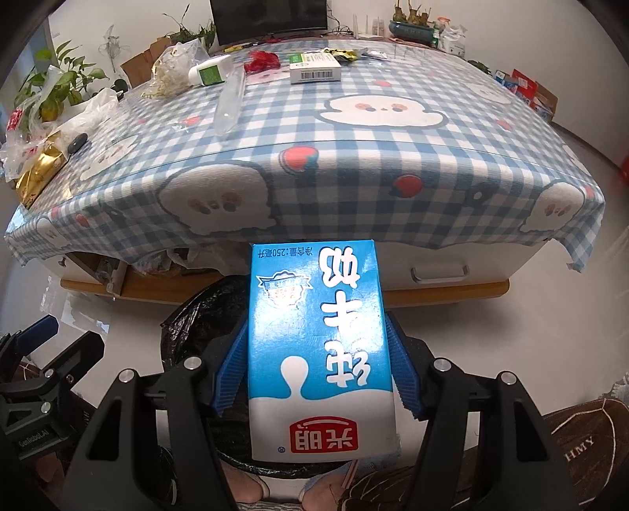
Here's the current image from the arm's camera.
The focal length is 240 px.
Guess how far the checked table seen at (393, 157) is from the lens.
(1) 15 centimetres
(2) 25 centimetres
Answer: (1) 15 centimetres
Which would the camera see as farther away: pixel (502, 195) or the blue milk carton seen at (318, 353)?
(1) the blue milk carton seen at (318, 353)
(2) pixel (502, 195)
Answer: (2) pixel (502, 195)
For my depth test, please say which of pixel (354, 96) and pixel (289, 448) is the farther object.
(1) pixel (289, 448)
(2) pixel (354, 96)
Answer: (2) pixel (354, 96)
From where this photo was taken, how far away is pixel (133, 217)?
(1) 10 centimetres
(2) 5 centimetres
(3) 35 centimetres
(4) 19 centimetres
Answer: (4) 19 centimetres
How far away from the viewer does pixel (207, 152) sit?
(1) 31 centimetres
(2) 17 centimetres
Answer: (2) 17 centimetres
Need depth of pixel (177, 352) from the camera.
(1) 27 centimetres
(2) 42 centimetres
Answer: (1) 27 centimetres
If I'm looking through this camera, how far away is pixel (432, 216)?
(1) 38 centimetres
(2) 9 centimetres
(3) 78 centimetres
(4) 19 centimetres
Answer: (4) 19 centimetres
